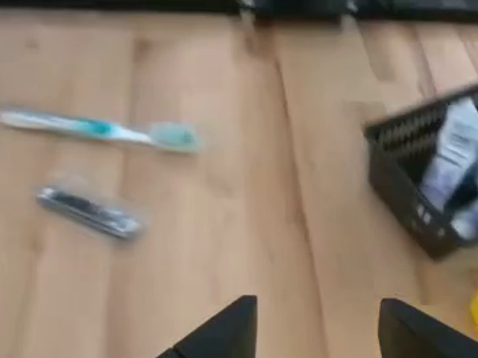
Query: Where do I need to move, side to side and up and down, to be pointing at the toothpaste tube at (469,129)?
Result: Right: 12.7 centimeters, up: 2.1 centimeters
Query: What's the forward offset of the toothpaste tube at (469,129) from the fingertips along the tool axis?
Result: 23.5 centimeters
